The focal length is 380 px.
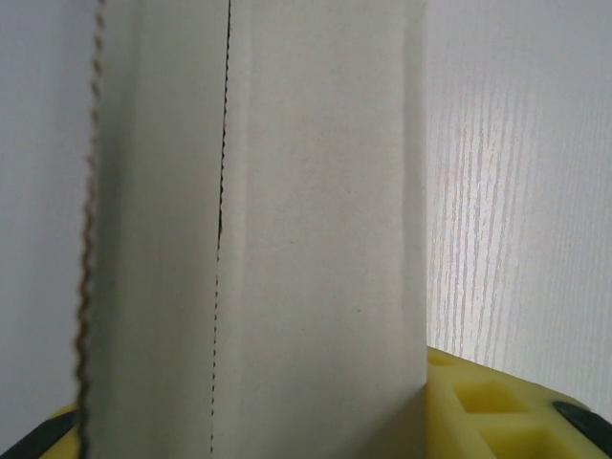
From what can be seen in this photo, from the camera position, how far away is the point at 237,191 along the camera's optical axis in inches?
2.61

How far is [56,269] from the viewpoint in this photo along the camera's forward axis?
0.527 ft

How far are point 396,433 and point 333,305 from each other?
26mm

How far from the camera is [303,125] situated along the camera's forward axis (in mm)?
69

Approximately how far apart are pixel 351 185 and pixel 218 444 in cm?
5.2

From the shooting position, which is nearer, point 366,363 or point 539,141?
point 366,363

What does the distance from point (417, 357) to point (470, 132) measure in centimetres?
13.6

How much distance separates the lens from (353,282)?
2.72 inches

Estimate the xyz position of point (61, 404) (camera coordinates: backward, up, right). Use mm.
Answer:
(-158, -75, -103)

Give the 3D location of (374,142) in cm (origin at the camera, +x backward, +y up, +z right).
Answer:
(-7.1, 1.6, 1.4)

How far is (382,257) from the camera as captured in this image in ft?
0.231

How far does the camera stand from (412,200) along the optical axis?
7.2 cm

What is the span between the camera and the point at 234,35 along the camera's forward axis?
6.8 cm

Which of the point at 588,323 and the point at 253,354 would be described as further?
the point at 588,323

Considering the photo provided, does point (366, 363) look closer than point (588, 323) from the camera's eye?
Yes

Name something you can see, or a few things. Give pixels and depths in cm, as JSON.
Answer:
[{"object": "card", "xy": [316, 239], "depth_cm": 6.8}]

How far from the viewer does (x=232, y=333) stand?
0.065 m
